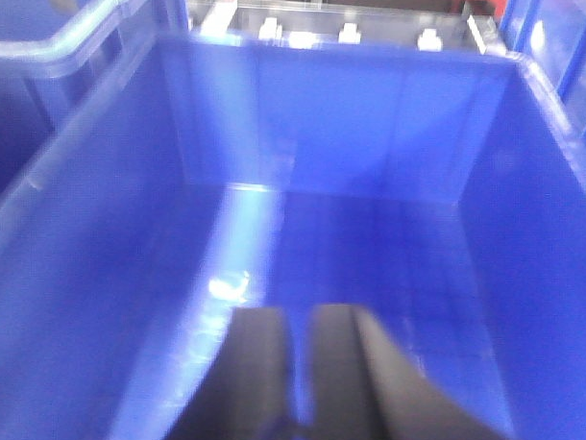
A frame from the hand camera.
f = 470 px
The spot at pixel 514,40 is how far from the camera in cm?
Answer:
about 71.3 cm
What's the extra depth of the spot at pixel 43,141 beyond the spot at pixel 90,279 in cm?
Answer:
about 5.1 cm
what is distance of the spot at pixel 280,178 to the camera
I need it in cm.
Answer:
about 52.4 cm
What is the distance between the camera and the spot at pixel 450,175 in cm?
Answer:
about 50.6 cm
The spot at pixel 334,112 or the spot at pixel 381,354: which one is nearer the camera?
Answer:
the spot at pixel 381,354
